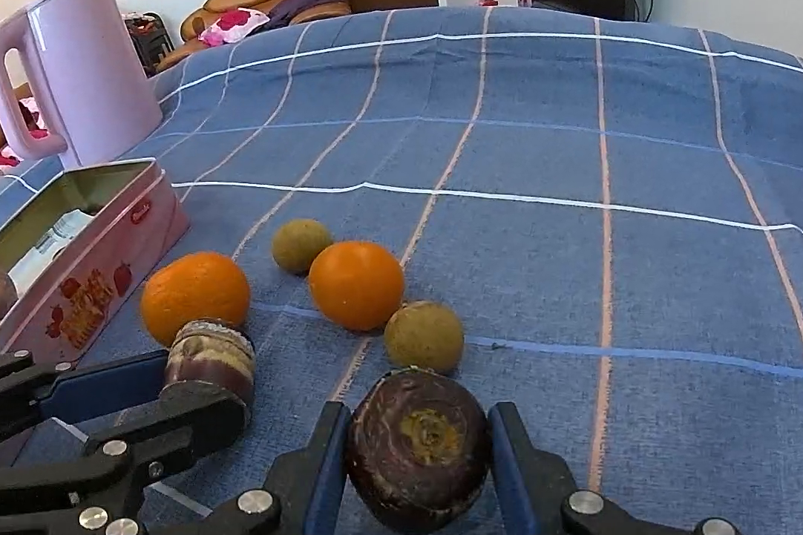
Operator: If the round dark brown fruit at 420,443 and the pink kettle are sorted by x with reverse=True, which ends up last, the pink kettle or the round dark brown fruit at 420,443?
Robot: the pink kettle
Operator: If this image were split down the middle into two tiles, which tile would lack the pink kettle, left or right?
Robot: right
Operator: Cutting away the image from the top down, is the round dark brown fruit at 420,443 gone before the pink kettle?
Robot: no
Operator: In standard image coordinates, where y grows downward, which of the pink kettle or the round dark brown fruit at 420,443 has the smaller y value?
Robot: the pink kettle
